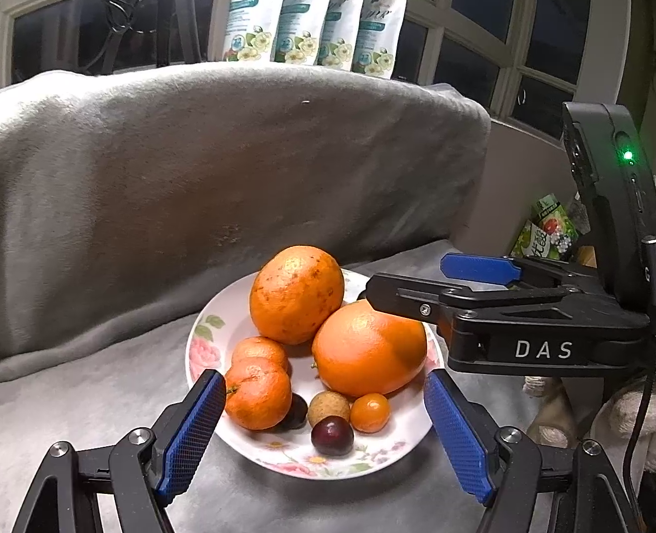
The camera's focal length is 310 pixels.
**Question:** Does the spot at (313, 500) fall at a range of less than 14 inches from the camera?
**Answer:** Yes

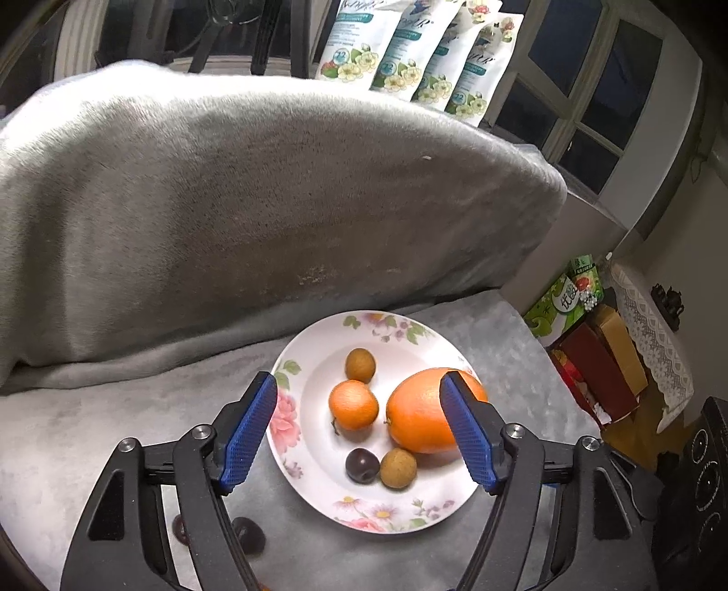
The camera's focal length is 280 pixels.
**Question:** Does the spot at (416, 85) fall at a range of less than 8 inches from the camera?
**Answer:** No

